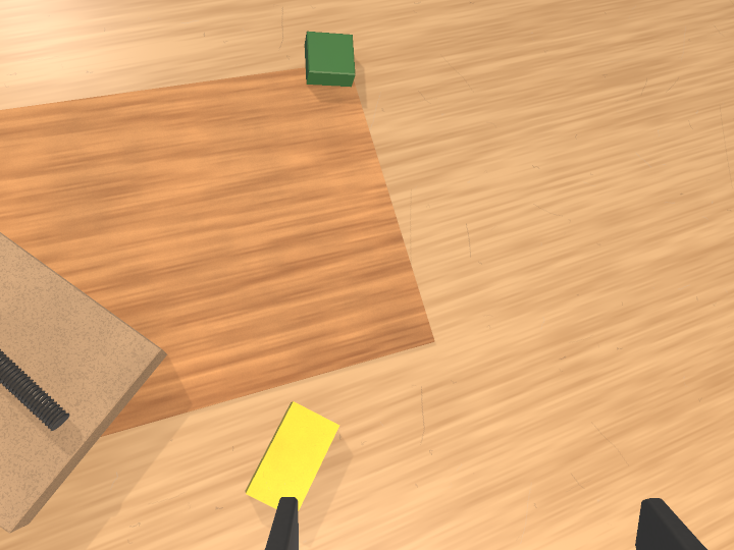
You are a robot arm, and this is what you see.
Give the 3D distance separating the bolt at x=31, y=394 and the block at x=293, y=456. Roughly 0.146 metres in a straight line.
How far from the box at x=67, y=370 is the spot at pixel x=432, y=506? The distance is about 0.235 metres.
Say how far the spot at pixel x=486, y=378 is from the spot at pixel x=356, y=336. It comes to 0.096 metres.
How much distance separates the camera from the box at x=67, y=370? Looks like 0.321 metres.
